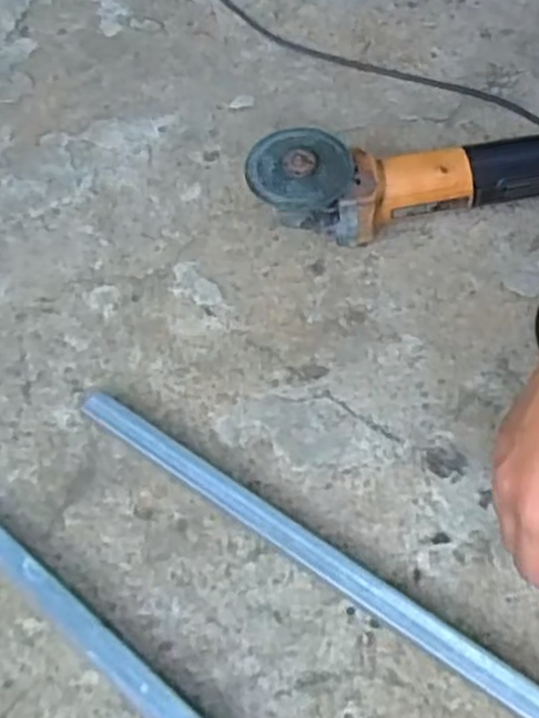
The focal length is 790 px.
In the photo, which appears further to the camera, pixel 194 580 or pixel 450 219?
pixel 450 219

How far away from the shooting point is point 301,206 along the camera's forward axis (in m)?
0.61

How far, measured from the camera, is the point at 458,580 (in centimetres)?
56.6

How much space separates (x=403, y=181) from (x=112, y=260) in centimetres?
26.6

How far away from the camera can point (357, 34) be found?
31.75 inches

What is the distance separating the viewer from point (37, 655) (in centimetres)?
59.4

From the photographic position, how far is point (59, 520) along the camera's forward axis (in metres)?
0.63

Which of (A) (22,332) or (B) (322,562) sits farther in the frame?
(A) (22,332)

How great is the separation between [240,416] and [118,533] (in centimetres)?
11.3

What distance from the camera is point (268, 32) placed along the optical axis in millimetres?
829

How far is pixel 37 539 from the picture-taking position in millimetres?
627

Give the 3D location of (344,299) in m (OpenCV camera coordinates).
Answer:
(0.064, -0.051, 0.671)

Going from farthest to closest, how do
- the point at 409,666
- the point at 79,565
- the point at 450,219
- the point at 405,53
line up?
the point at 405,53 > the point at 450,219 > the point at 79,565 > the point at 409,666

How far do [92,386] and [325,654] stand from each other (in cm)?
26.8

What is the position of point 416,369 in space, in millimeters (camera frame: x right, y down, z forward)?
(118, 7, 635)

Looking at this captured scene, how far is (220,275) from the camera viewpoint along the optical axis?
700 millimetres

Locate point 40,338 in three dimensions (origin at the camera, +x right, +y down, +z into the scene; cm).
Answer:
(-18.3, -2.4, 69.9)

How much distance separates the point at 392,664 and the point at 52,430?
30.1 cm

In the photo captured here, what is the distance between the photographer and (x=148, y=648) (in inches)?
22.95

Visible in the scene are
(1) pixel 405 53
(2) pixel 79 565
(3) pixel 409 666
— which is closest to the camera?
(3) pixel 409 666

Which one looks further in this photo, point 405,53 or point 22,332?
point 405,53

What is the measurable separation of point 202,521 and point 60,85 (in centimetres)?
48.5

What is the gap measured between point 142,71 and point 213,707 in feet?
1.92
